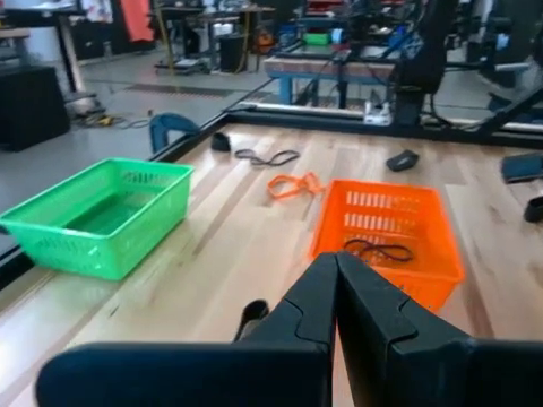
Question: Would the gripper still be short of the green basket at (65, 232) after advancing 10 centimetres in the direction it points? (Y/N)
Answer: Y

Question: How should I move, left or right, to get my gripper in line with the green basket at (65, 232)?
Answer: Left, as far as I can tell.

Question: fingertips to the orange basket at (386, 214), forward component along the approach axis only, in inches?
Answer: Roughly 10.6 inches.

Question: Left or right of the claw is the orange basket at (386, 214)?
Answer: Right, I think.

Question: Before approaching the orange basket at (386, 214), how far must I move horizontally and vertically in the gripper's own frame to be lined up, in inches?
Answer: It's 3.0 inches to the right and 3.4 inches down in the gripper's frame.

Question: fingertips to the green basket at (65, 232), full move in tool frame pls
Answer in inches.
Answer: In the end effector's frame, the offset from the fingertips to the green basket at (65, 232) is 8.0 inches to the left, 2.5 inches down and 6.7 inches forward.

